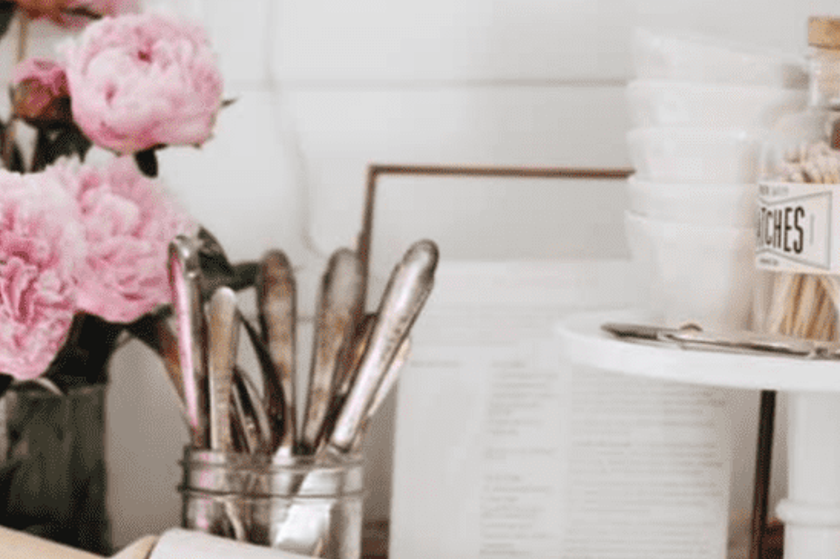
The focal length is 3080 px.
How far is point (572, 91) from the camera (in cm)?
153.7
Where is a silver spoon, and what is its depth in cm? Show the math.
Position in the image: (387, 340)
Opposite edges: (336, 449), (429, 239)
Apparent span = √((429 − 336)² + (449 − 239)²) = 230 px
True span ≈ 10.2 cm
Depth = focal length × true span ÷ apparent span = 3080 × 10.2 ÷ 230 = 136.6 cm
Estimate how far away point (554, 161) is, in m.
1.540
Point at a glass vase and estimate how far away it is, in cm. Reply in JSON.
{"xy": [2, 489], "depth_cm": 140.7}
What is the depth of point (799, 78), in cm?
136.4
